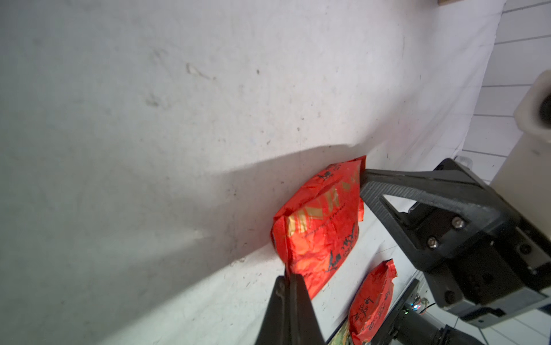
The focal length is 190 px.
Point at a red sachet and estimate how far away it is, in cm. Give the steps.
Pixel: (374, 296)
Opposite edges: (355, 295), (388, 307)
Size in pixels = sqrt((388 - 355)^2 + (307 - 295)^2) = 35 px
True size: about 4.3 cm
Depth = focal length * true size / size in pixels = 190 * 4.3 / 35 = 23.3 cm
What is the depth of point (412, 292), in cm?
43.1
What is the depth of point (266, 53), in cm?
7.7
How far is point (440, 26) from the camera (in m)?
0.183
